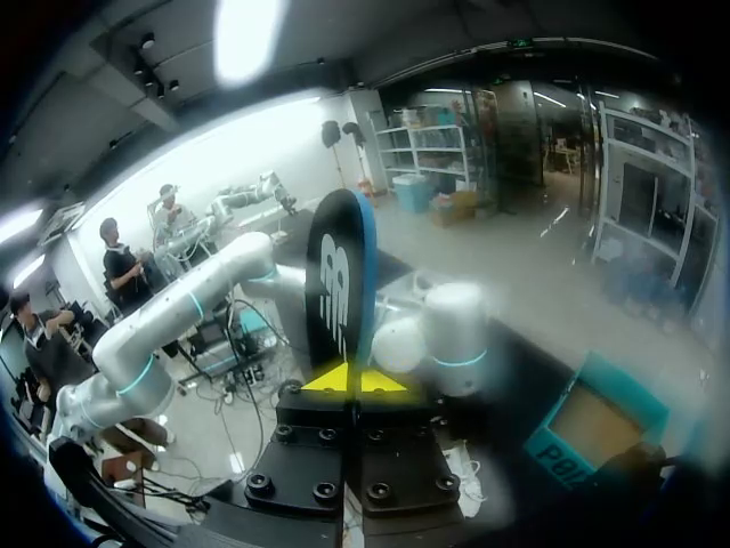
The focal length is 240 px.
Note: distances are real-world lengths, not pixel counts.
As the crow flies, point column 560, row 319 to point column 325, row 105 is 503 centimeters.
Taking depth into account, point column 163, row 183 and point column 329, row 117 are 336 centimeters apart.
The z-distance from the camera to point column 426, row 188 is 373 centimeters.
